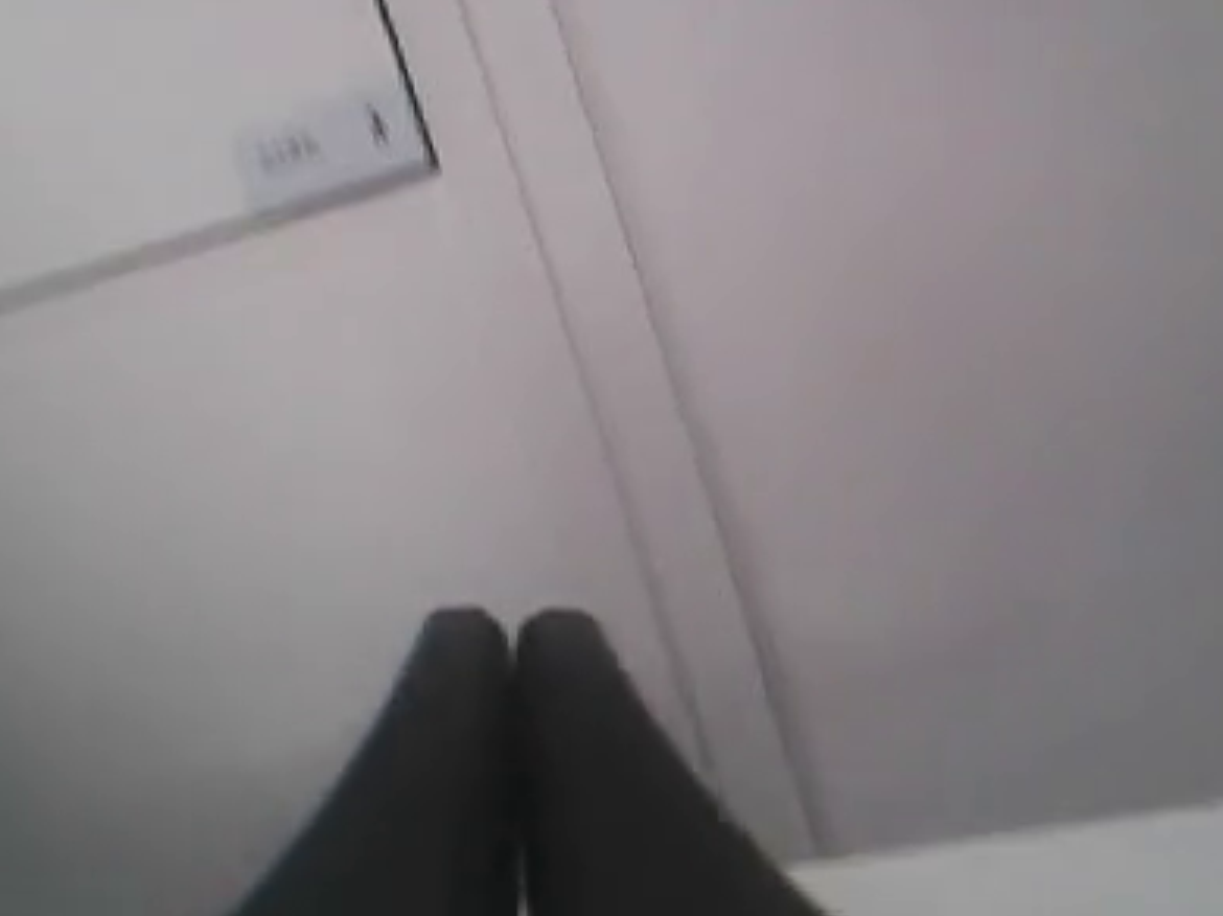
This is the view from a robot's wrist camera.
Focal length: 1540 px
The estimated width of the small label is 55mm.
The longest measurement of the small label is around 123mm.
